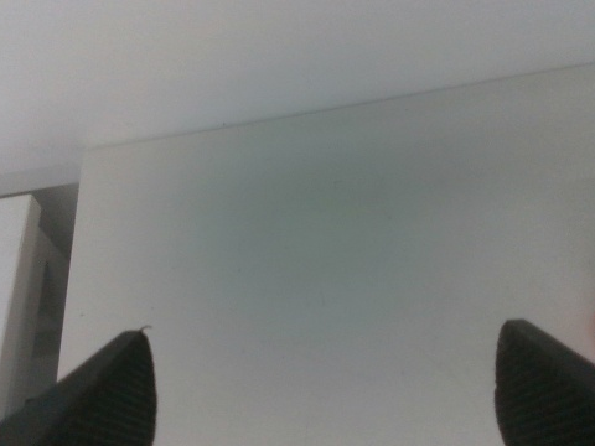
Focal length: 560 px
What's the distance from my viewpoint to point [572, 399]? 8.7 centimeters
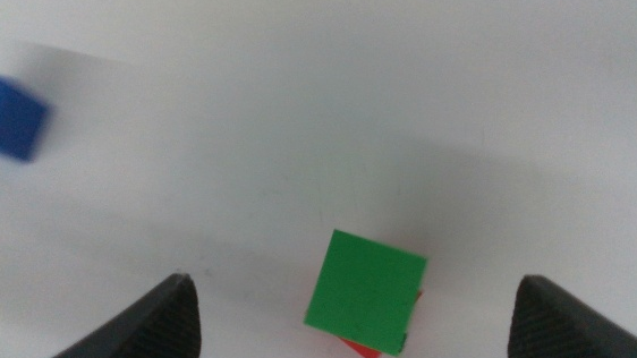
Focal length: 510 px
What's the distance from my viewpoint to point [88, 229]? 38.1 centimeters
